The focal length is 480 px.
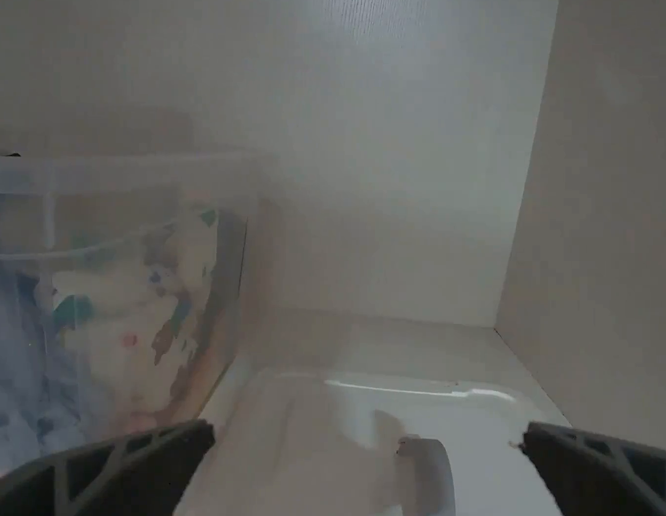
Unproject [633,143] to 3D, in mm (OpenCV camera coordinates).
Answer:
(288, -114, 428)

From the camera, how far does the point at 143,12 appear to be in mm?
640

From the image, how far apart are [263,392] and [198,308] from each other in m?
0.127

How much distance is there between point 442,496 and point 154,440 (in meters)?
0.244

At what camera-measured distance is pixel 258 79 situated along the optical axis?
2.164ft

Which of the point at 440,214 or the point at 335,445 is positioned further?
the point at 440,214

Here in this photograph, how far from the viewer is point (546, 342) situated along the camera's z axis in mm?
558

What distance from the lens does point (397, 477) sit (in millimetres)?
348

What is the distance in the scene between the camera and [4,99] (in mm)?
671

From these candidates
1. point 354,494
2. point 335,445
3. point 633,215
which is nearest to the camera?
point 354,494

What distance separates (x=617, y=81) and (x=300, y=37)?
399 mm

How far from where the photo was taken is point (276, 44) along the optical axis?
2.124 ft

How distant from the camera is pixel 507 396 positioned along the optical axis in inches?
19.48

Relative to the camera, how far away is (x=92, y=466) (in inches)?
3.09

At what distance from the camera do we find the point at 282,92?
0.663 metres

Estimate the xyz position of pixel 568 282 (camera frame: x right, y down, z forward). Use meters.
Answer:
(0.269, 0.026, 0.521)

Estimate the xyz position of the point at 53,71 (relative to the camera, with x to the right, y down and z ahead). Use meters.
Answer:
(-0.394, -0.264, 0.661)

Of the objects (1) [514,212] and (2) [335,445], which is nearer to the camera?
(2) [335,445]

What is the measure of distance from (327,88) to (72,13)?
0.368 meters

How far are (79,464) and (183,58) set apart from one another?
0.673 metres

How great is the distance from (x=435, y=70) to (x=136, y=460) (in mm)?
664

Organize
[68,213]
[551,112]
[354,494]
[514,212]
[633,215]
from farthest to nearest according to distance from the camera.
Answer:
[514,212] > [551,112] > [633,215] > [354,494] > [68,213]

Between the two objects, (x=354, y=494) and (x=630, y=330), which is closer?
(x=354, y=494)
